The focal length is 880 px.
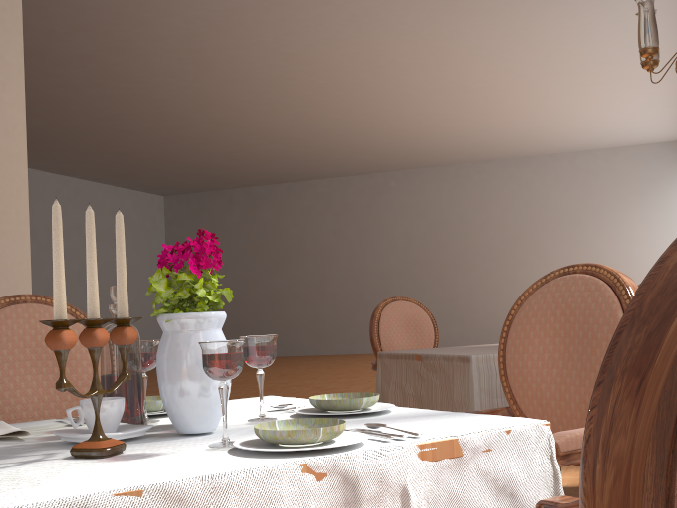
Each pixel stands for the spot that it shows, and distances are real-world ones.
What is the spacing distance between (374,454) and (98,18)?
877 centimetres

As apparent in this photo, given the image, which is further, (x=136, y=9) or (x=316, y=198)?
(x=316, y=198)

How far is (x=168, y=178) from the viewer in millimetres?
18972

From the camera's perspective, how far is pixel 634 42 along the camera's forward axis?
10.8m

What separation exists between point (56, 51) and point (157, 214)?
11.3 meters

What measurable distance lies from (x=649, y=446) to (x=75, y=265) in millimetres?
18513

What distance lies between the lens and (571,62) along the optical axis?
11.5m

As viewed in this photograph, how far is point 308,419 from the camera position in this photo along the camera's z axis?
3.81 feet

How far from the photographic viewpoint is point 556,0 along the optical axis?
30.0 ft

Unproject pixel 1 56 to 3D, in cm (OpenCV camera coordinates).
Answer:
(-208, -122, 547)

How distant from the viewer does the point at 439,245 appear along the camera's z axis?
62.3ft

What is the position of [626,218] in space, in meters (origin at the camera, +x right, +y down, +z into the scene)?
(5.78, -0.70, 17.64)

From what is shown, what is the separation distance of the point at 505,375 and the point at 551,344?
15 cm

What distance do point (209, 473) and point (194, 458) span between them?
122mm

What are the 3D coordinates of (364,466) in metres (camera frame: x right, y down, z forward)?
(0.03, 0.25, 1.04)

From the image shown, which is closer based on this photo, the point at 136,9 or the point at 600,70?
the point at 136,9

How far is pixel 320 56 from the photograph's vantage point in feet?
35.1

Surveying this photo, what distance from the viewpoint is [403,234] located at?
1929 centimetres

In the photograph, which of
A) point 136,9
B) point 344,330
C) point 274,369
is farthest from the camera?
point 344,330

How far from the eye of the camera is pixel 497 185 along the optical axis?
1861cm

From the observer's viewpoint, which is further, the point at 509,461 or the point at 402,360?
the point at 402,360

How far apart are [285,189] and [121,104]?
8.09 metres

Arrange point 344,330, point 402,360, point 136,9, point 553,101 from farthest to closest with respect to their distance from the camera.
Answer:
point 344,330 → point 553,101 → point 136,9 → point 402,360
